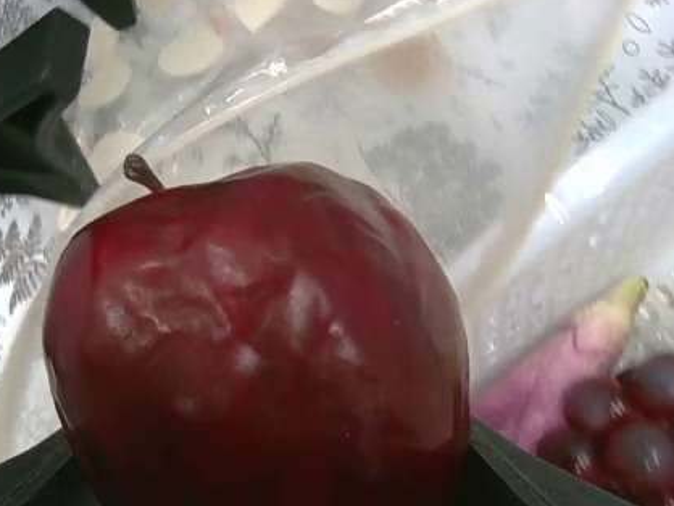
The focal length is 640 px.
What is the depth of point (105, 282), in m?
0.09
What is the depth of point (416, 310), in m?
0.10
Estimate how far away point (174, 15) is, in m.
0.29
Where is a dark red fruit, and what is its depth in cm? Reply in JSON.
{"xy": [668, 382], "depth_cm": 19.1}
